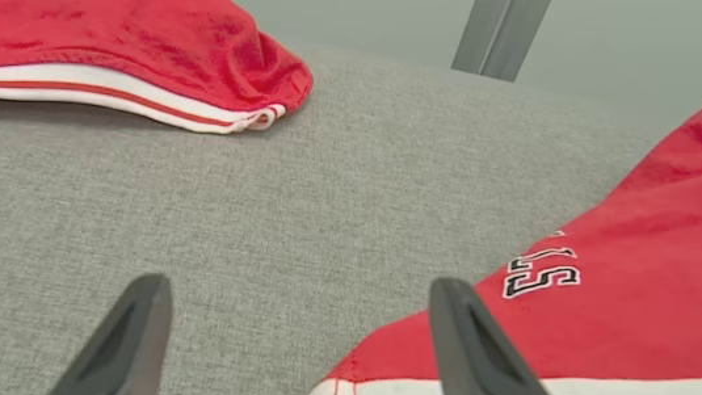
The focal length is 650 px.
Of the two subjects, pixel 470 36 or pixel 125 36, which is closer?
pixel 125 36

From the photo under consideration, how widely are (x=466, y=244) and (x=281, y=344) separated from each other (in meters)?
0.095

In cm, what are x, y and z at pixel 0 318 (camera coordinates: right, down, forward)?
(-10.3, 3.5, 17.7)

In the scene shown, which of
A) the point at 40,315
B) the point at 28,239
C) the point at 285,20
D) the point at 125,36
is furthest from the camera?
the point at 285,20

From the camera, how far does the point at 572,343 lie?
197 millimetres

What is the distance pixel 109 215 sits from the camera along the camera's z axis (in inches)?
8.70

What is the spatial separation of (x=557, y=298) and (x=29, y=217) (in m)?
0.180

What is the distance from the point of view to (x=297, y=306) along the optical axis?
8.19 inches

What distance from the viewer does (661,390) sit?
18.2 centimetres

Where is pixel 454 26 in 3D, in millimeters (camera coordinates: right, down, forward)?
(111, -184, 725)

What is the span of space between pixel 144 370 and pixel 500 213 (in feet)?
0.715

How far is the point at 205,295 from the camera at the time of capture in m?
0.202

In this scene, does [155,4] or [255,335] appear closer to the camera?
[255,335]

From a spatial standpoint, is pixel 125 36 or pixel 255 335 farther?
pixel 125 36

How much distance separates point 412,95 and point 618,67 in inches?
18.57

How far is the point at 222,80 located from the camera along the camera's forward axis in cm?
29.3

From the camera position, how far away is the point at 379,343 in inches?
7.16

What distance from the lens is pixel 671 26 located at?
726 mm

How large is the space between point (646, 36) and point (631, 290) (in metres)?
0.596

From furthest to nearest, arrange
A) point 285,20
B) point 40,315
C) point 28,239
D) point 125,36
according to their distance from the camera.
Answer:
point 285,20 > point 125,36 > point 28,239 > point 40,315

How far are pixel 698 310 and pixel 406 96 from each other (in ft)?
0.638

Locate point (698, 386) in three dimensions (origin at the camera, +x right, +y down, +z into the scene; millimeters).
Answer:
(98, 53, 185)

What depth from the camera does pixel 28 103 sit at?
26.7 cm
